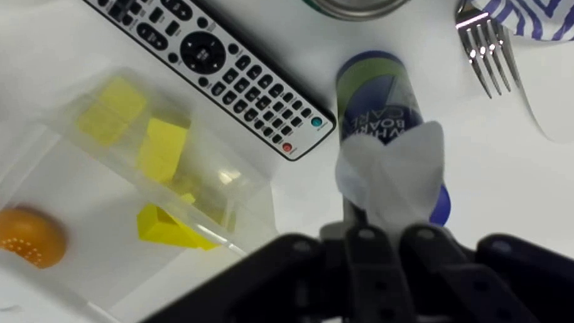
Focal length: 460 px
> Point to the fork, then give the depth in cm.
(483, 44), 29.9 cm
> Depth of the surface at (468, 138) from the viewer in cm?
That's 35.0 cm.
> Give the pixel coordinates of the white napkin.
(400, 177)
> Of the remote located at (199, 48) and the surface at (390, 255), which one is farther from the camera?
The remote located at (199, 48), it's more distant.
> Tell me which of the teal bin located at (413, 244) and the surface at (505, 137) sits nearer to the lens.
No teal bin in view, so I can't say.
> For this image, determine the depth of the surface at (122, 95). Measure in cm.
It's 32.2 cm away.
